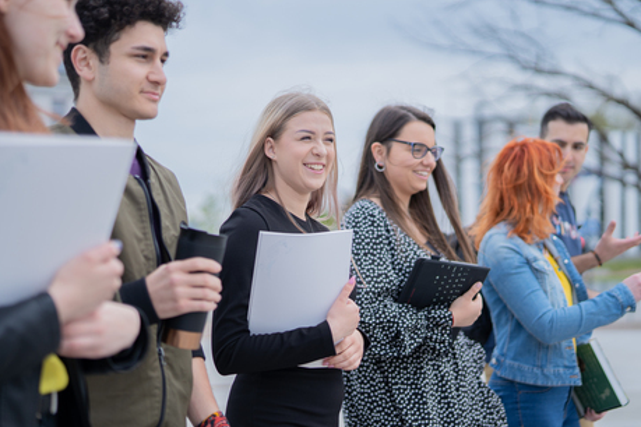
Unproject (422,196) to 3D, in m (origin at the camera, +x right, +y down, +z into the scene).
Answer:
(0.45, -0.08, 3.23)

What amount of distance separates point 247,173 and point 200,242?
1.08 meters

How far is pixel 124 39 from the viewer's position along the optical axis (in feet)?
6.03

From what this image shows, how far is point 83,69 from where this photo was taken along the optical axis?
6.06 feet

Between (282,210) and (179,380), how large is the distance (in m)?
0.81

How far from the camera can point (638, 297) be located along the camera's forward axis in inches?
117

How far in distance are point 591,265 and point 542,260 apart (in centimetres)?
100

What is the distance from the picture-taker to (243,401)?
2289 millimetres

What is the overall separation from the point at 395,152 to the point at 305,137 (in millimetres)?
664

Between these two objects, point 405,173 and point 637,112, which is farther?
point 637,112

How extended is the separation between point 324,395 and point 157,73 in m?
1.11

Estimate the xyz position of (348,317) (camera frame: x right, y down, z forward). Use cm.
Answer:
(8, 30, 216)

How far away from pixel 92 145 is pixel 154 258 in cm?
67

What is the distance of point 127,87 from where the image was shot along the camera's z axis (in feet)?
5.98

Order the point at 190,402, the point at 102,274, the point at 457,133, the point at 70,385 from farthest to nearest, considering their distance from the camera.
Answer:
the point at 457,133 > the point at 190,402 > the point at 70,385 > the point at 102,274

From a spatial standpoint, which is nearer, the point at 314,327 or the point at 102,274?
the point at 102,274

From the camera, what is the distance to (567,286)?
326 centimetres

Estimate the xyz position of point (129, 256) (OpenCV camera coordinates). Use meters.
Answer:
(-0.44, 0.10, 1.70)

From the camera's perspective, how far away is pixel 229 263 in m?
2.20

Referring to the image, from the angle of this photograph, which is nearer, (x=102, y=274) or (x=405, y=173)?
(x=102, y=274)

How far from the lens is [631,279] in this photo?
2.98 meters

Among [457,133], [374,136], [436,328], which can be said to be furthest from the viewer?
[457,133]

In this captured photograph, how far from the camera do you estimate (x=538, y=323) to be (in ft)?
9.64
